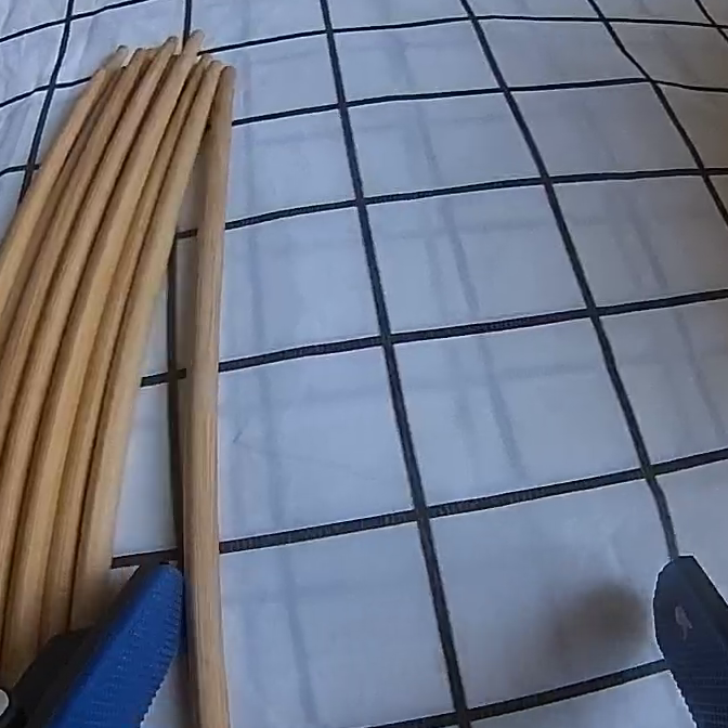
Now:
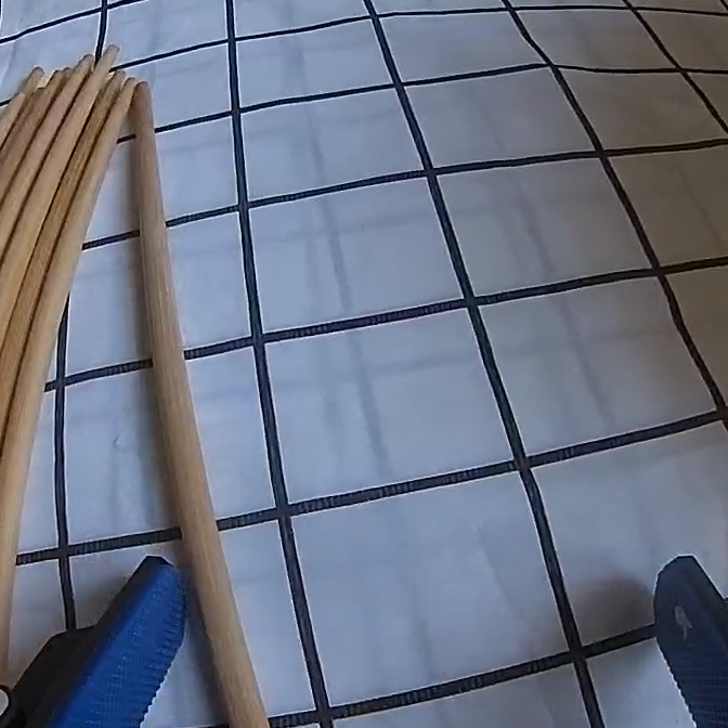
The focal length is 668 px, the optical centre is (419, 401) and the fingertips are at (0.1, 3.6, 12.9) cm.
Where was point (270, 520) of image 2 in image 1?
[406, 522]
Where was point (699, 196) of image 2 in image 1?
out of view
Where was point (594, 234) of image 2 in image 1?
[700, 251]
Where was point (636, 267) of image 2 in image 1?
out of view
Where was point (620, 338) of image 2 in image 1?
out of view
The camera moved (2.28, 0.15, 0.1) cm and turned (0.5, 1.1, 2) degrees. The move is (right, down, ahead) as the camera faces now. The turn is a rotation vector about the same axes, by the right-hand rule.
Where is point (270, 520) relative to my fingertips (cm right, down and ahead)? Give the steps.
Same point in image 1: (406, 522)
Lens distortion: small
Without the rotation = (406, 522) rotated by (-0.5, -1.1, -2) degrees = (397, 529)
Disparity in x = 397 - 270 = 127 px
Pixels from centre = 397 - 419 = -22 px
Depth = (focal length × move right - pixels from centre × move ahead) / disparity = (668 × 2.28 - (-22) × 0.1) / 127 = (1523.04 - (-2.2)) / 127 = 1525.24 / 127 = 12.0 cm
Right of the camera = (x - centre x) × depth / focal length = (270 - 419) × 12.0 / 668 = -2.7 cm
Down from the camera = (y - centre y) × depth / focal length = (520 - 401) × 12.0 / 668 = 2.1 cm
From the fingertips = (right, down, depth) - fingertips = (-2.7, 2.1, 12.0) - (0.1, 3.6, 12.9) = (-2.8, -1.5, -0.9) cm
If I closed now, would that point be between the fingertips? maybe
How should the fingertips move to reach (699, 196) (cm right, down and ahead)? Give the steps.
Same point in image 1: out of view, so can't triangulate
Estimated depth ≈ 15.2 cm
Right of the camera ≈ 7.1 cm
Down from the camera ≈ -5.2 cm
From the fingertips = (right, down, depth) - fingertips = (7.1, -5.2, 15.2) - (0.1, 3.6, 12.9) = (7.0, -8.8, 2.3) cm
If I closed now, would that point be between the fingertips? no
